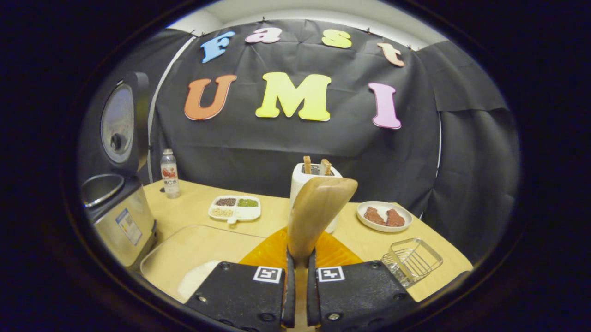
whether point (194,79) is farther from the viewer than point (324,241)
a. No
b. Yes

b. Yes

If you measured from the camera, how much farther would point (254,71) be than point (229,238)?
a. 305 millimeters
b. 70 millimeters
c. 146 millimeters

a. 305 millimeters

i need the depth for point (300,139)
a. 410 millimeters
b. 1000 millimeters
c. 1562 millimeters
d. 640 millimeters

d. 640 millimeters

Find the distance between point (194,79) and point (212,180).
a. 67 millimeters
b. 319 millimeters
c. 697 millimeters
d. 146 millimeters

c. 697 millimeters

How far is it from point (284,74) over to point (254,71)?
a. 319 millimeters
b. 158 millimeters
c. 645 millimeters
d. 78 millimeters

b. 158 millimeters

